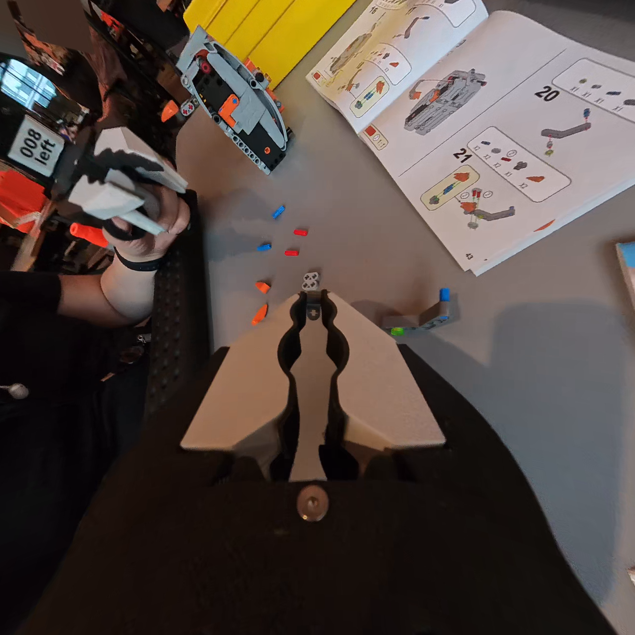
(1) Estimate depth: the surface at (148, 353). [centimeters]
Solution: 36.1 cm.
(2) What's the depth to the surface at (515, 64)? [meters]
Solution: 0.180 m.
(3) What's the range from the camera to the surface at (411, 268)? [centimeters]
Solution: 18.3 cm.
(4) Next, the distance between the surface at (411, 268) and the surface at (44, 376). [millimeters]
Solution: 405 mm.
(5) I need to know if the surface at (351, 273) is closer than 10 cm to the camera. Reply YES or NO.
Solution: NO.
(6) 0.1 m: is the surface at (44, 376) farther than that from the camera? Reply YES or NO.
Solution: YES.
